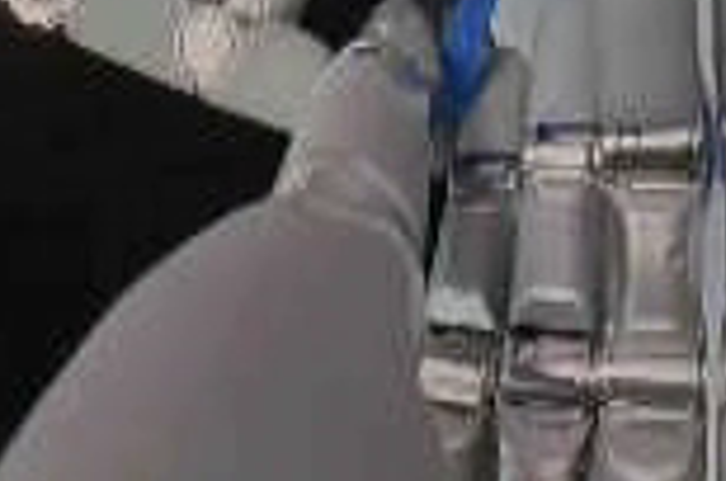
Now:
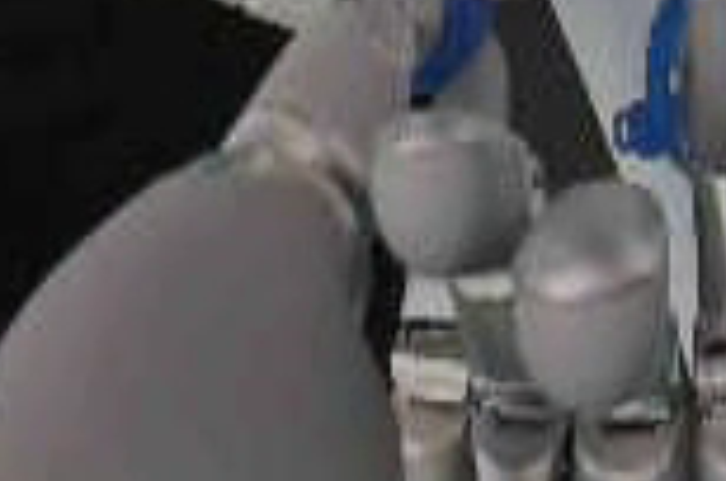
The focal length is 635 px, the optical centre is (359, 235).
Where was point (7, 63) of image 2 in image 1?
out of view
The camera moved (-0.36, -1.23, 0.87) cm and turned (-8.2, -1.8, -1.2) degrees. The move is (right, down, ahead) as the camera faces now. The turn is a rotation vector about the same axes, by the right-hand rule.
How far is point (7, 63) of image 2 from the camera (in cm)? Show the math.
Same point in image 1: out of view, so can't triangulate
Depth: about 72.7 cm
